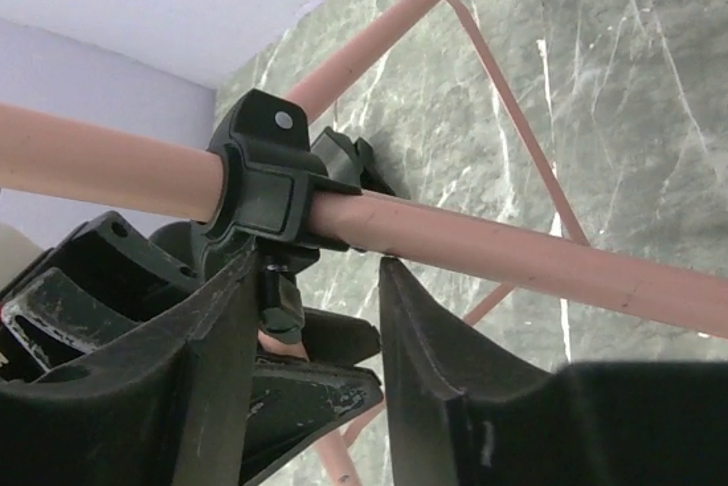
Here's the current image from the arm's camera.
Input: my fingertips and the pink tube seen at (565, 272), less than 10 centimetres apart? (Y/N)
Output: Y
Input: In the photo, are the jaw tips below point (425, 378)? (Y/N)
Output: N
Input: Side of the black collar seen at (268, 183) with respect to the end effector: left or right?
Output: left
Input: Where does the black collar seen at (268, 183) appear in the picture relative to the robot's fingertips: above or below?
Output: above
